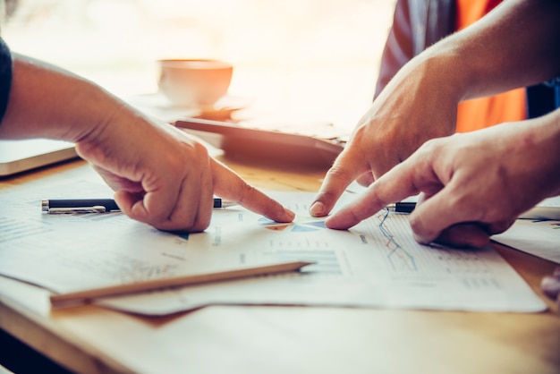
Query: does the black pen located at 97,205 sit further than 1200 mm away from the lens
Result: No.
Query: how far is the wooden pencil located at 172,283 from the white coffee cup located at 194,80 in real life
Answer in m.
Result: Estimated: 0.455 m.
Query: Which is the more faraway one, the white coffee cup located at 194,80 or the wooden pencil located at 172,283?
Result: The white coffee cup is further away.
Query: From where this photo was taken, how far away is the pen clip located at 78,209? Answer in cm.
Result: 54.8 cm or so.
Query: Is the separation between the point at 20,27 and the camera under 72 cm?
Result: No.
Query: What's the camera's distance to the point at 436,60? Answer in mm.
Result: Estimated at 631 mm.
